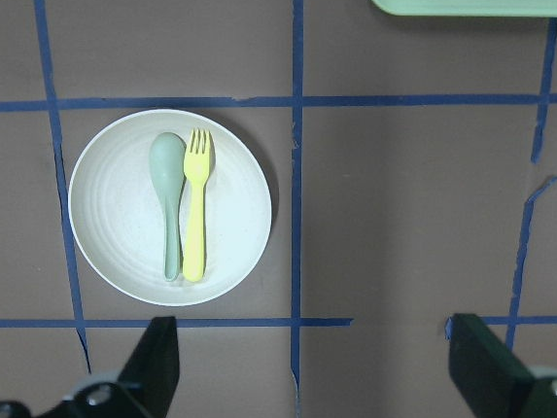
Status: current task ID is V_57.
**Question:** Tell me the distance between the plate seen at (118,214) and the spot at pixel (421,195). Answer in meters. Reply in plain English.
**Answer:** The spot at pixel (421,195) lies at a distance from the plate seen at (118,214) of about 0.313 metres.

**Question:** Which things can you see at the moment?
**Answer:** I can see a white plate, a yellow fork, a pale green spoon, part of a light green object, blue tape lines and my gripper fingers.

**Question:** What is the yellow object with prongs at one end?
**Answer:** A yellow fork.

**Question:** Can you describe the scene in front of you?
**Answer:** I'm looking down at a grey-brown surface marked with a grid of blue tape lines. A round white plate on the left holds two pieces of cutlery, and part of a light green object shows at the top right. My dark gripper fingers are visible in the bottom corners.

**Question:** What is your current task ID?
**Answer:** My current task ID is V_57.

